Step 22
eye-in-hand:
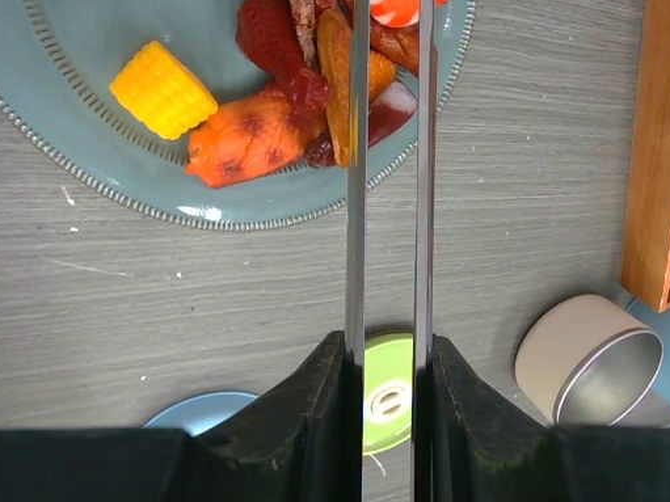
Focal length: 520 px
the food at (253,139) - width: 35 millimeters
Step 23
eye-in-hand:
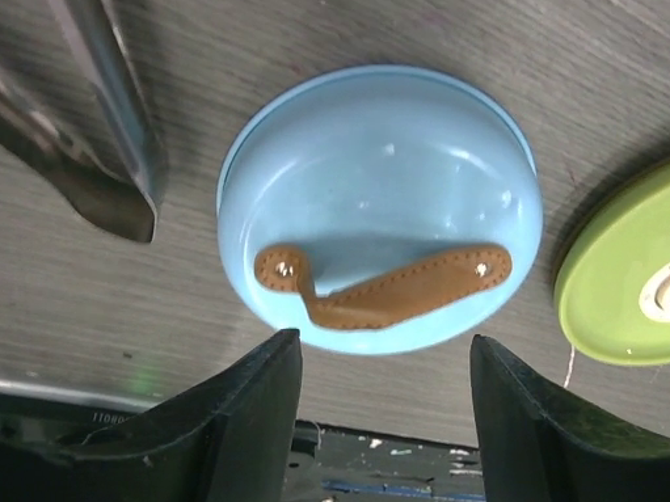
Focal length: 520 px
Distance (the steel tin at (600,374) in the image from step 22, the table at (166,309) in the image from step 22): 392 millimeters
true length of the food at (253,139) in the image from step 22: 50 millimeters
